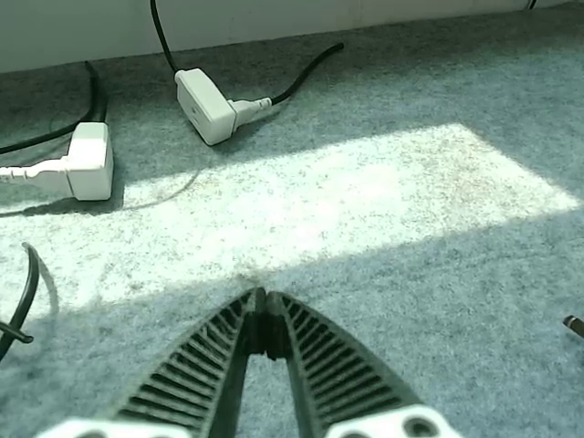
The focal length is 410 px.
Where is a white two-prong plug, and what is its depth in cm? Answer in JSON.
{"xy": [215, 116], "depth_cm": 28.2}
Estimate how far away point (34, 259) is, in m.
0.233
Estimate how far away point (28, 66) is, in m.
0.376
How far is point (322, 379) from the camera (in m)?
0.089
